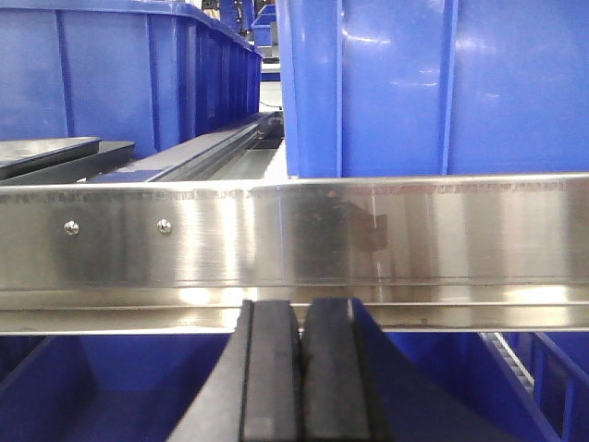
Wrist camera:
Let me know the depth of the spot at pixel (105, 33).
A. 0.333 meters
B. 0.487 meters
B.
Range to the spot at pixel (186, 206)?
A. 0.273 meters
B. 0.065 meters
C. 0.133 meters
A.
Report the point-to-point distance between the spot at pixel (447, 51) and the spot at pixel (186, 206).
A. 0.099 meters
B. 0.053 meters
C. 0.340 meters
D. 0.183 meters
D.
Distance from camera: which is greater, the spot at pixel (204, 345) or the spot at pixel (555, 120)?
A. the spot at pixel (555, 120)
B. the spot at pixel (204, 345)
B.
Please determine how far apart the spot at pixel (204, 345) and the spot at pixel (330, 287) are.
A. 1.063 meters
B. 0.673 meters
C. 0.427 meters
B.
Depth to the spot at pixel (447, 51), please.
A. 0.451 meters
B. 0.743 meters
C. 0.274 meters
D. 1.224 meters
C.
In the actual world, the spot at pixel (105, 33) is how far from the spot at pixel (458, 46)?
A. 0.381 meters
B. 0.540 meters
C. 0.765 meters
A.
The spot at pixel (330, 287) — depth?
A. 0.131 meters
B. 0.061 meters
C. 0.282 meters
C.
